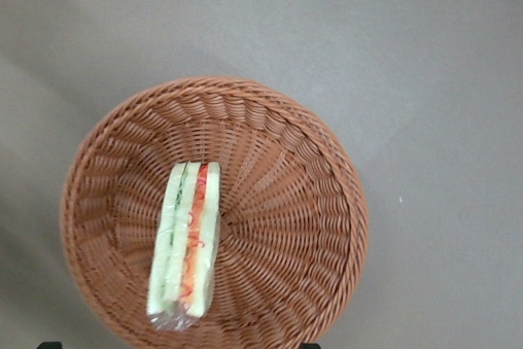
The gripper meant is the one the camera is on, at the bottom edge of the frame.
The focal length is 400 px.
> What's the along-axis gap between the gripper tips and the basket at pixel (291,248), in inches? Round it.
10 inches
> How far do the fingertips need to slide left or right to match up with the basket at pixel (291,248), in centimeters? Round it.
Right 9 centimeters
